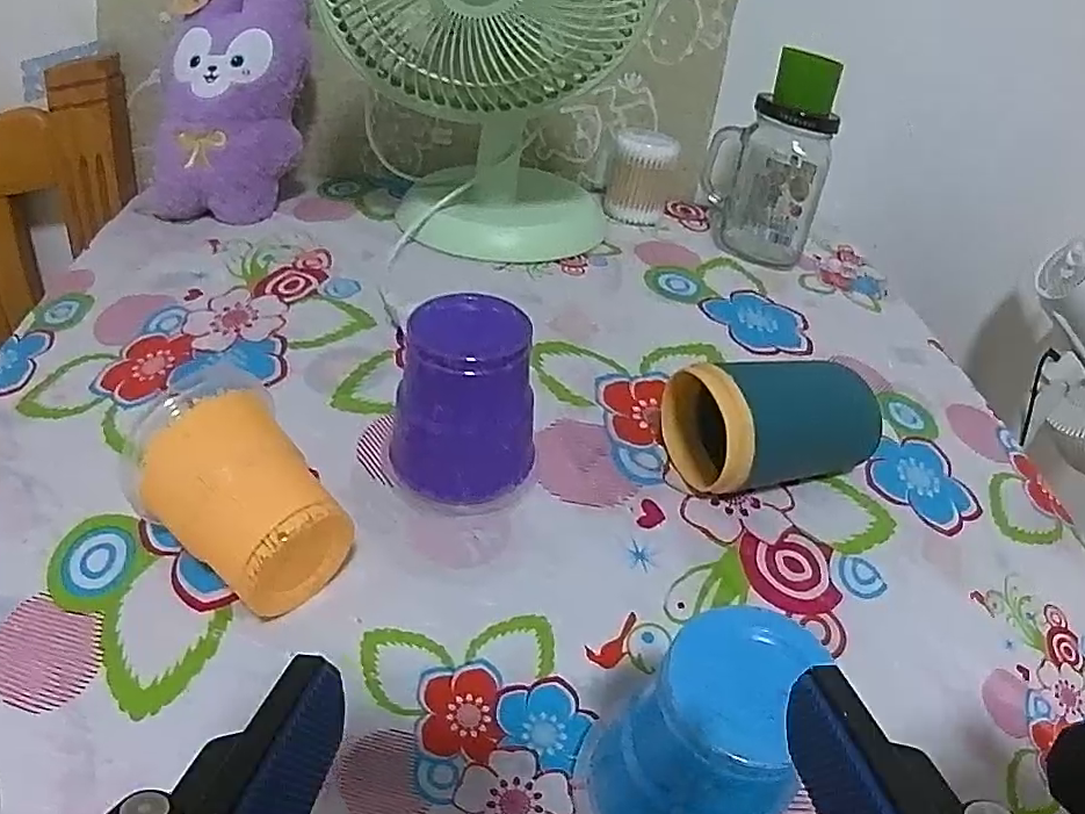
[request] Assuming grippers parked at each side edge of the image and the closer one picks things up, will the left gripper pick up the purple plush rabbit at x=238, y=56?
[reply] yes
[request] From the camera's perspective, is 'to the right of the purple cup at x=464, y=396' a wrong description of where the purple plush rabbit at x=238, y=56 is?
[reply] yes
[request] Is it true that the purple plush rabbit at x=238, y=56 is closer to the camera than the orange cup at x=212, y=469?
[reply] no
[request] Suppose the image is mirrored top-to-bottom; is the purple plush rabbit at x=238, y=56 then positioned higher in it than the purple cup at x=464, y=396?
[reply] no
[request] Suppose a depth-based mist overlay is applied to the picture. Which of the orange cup at x=212, y=469 or the purple plush rabbit at x=238, y=56 would be hidden less by the mist?
[reply] the orange cup
[request] Sweeping your eyes across the image from right to left, which do you reach first, the purple cup at x=464, y=396 or the orange cup at x=212, y=469?
[reply] the purple cup
